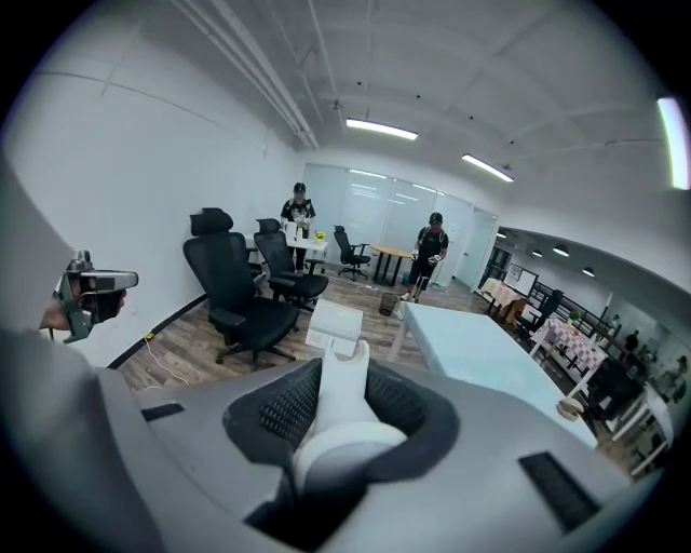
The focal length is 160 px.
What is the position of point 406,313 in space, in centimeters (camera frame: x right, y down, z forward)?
(40.1, 21.9, 101.8)

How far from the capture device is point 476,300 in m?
3.569

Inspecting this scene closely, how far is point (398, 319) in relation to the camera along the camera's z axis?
2.224 meters

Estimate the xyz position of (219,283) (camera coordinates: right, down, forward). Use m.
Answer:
(-0.850, 0.021, 0.947)

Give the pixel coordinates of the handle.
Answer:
[343,406]

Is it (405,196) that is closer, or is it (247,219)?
(247,219)

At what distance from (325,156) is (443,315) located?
153.62 inches

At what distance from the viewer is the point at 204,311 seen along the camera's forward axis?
152.3cm

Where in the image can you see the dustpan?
[335, 322]

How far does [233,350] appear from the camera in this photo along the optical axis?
3.610 feet

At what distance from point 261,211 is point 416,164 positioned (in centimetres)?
343.4

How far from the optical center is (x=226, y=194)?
5.476ft

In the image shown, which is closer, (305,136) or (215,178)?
(215,178)

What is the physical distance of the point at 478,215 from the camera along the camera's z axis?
353.0 cm

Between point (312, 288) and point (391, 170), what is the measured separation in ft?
10.874

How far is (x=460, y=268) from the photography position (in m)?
4.464

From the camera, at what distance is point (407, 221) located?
356.8 centimetres

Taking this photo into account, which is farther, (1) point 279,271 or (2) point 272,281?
(1) point 279,271

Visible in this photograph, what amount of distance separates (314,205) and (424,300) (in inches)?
124.34
